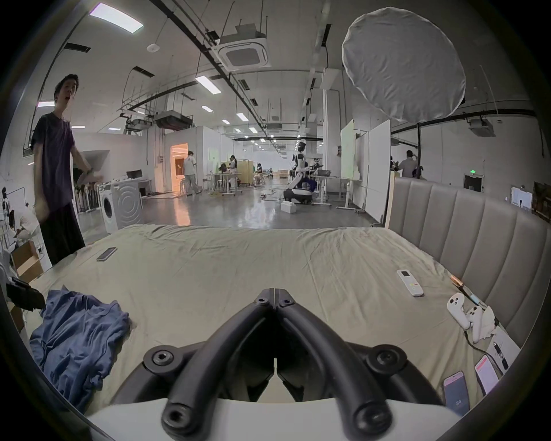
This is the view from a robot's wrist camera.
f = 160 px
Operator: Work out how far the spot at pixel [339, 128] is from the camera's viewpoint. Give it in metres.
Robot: 4.97 m.
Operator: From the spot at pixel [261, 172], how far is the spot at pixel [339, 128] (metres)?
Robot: 3.53 m.
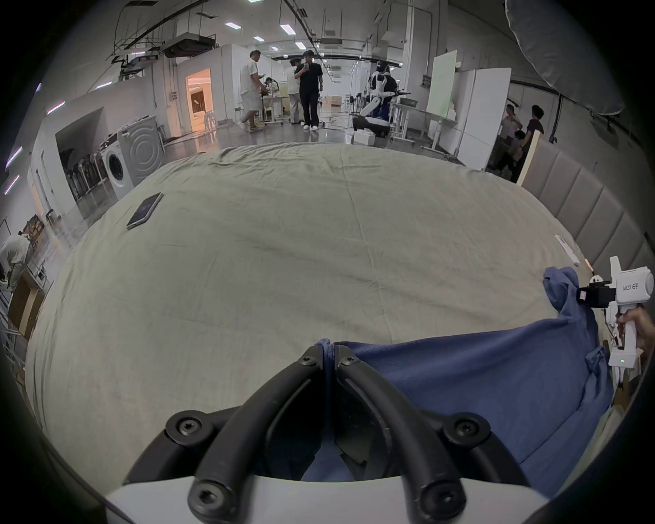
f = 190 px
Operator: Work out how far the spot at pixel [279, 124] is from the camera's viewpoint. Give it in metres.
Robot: 3.95 m.
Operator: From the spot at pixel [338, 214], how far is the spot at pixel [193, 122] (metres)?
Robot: 7.52 m.
